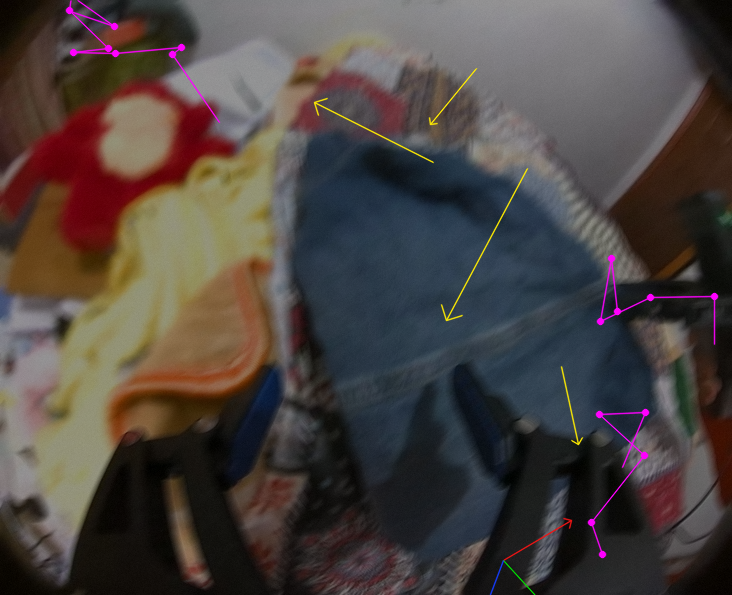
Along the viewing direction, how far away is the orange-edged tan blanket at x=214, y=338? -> roughly 0.127 m
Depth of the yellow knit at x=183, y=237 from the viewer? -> roughly 0.164 m
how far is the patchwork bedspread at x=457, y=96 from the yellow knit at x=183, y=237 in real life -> roughly 0.575 m
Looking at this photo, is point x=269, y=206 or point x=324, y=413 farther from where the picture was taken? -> point x=269, y=206
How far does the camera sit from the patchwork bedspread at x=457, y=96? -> roughly 0.461 m
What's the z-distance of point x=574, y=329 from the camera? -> roughly 0.163 m
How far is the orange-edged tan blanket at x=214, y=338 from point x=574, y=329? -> roughly 0.231 m
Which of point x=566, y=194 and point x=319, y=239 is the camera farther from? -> point x=566, y=194
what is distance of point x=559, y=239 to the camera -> roughly 0.192 m
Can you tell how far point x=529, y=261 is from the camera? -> roughly 0.188 m
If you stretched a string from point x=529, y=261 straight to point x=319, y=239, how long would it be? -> roughly 0.156 m
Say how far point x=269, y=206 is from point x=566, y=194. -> roughly 0.445 m
